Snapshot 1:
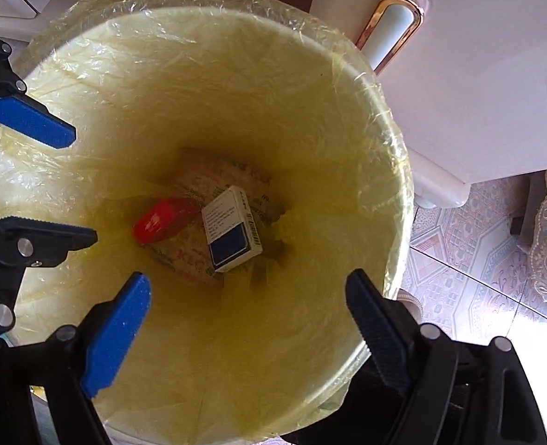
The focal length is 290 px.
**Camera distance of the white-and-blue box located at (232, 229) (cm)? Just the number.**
32.1

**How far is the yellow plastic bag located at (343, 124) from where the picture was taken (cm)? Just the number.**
14.2

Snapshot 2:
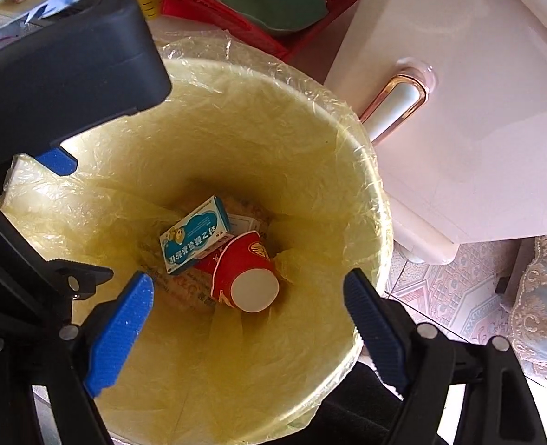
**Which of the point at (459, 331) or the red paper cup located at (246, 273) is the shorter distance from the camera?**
red paper cup located at (246, 273)

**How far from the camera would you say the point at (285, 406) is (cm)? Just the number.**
14.1

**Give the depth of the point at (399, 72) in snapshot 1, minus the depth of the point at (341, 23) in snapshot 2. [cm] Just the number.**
-13.5

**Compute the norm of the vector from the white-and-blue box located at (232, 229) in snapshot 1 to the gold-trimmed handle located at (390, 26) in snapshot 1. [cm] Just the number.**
25.5

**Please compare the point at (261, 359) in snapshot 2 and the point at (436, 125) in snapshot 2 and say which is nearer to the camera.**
point at (436, 125) in snapshot 2

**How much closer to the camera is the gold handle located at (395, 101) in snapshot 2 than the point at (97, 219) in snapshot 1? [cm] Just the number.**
4.8

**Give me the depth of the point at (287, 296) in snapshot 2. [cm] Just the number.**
26.7

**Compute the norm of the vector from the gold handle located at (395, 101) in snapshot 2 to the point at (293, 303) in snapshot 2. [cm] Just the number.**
18.1

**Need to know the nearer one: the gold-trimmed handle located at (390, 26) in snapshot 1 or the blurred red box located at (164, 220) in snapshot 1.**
gold-trimmed handle

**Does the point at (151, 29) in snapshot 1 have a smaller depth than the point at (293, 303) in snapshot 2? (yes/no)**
Yes

